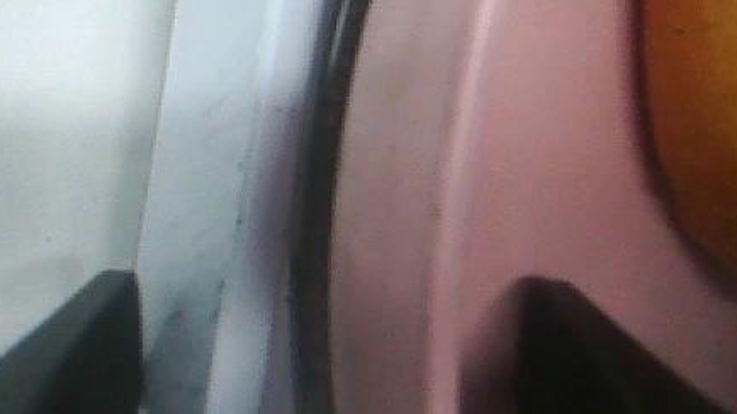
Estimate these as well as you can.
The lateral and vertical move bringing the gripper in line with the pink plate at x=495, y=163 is 21 millimeters right and 24 millimeters up.
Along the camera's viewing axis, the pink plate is 118 millimeters out.
